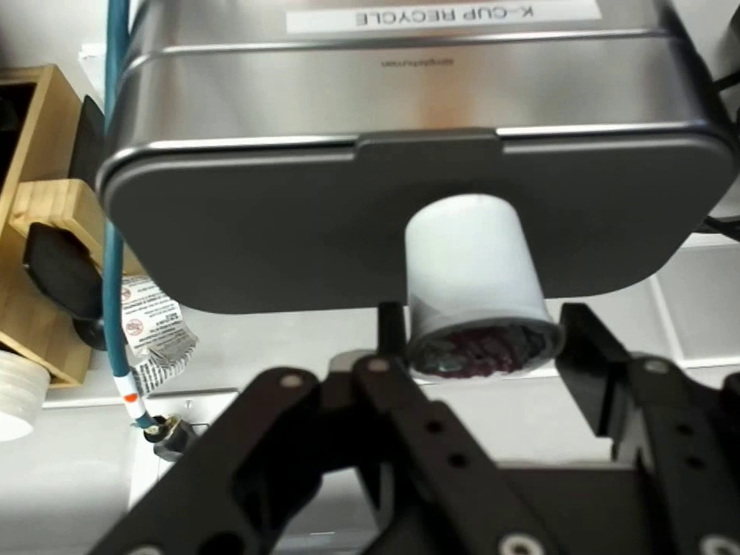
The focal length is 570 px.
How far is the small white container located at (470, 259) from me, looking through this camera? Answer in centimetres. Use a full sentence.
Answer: The range from the camera to the small white container located at (470, 259) is 16.0 centimetres.
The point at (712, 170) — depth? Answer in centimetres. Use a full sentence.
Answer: The range from the camera to the point at (712, 170) is 20.2 centimetres.
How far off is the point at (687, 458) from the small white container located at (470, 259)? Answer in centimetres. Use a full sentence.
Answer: The small white container located at (470, 259) and the point at (687, 458) are 8.2 centimetres apart.
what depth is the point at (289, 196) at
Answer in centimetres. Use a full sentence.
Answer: Relative to the camera, the point at (289, 196) sits at a depth of 20.5 centimetres.
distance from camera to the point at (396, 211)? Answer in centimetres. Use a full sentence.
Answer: Measured from the camera, the point at (396, 211) is 21.5 centimetres away.
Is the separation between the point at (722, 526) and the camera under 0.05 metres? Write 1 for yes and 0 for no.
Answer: 0
